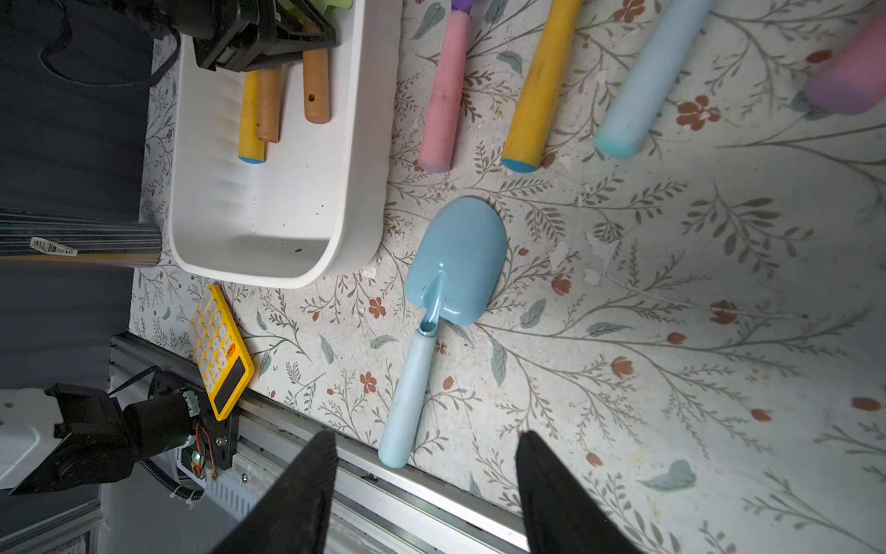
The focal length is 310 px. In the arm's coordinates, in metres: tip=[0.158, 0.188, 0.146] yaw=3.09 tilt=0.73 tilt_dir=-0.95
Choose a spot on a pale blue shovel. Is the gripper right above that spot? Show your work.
Pale blue shovel: at (463, 250)
Spot straight below the gripper: (528, 367)
Offset right in the picture ≈ -0.041 m
Offset up in the picture ≈ 0.076 m
Picture right, in the arm's axes = (cos(yaw), sin(yaw)) = (cos(3.09), sin(3.09)) = (-0.999, 0.052)
Picture up, in the arm's axes = (-sin(yaw), cos(yaw)) = (-0.052, -0.999)
Move = offset right × picture right + offset up × picture up = -0.041 × (-0.999, 0.052) + 0.076 × (-0.052, -0.999) = (0.037, -0.078) m
Goal = tip + move = (0.158, 0.188) + (0.037, -0.078) = (0.195, 0.110) m
Distance to move = √(0.037² + (-0.078)²) = 0.086 m
Lined up (within 0.02 m)? 0.086 ≥ 0.02, so no
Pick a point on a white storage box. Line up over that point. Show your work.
White storage box: at (278, 222)
Spot straight below the gripper: (528, 367)
Offset right in the picture ≈ -0.262 m
Offset up in the picture ≈ 0.121 m
Picture right, in the arm's axes = (cos(yaw), sin(yaw)) = (cos(3.09), sin(3.09)) = (-0.999, 0.052)
Picture up, in the arm's axes = (-sin(yaw), cos(yaw)) = (-0.052, -0.999)
Move = offset right × picture right + offset up × picture up = -0.262 × (-0.999, 0.052) + 0.121 × (-0.052, -0.999) = (0.255, -0.135) m
Goal = tip + move = (0.158, 0.188) + (0.255, -0.135) = (0.413, 0.053) m
Distance to move = √(0.255² + (-0.135)²) = 0.289 m
Lined up to begin with (within 0.02 m)? 0.289 ≥ 0.02, so no
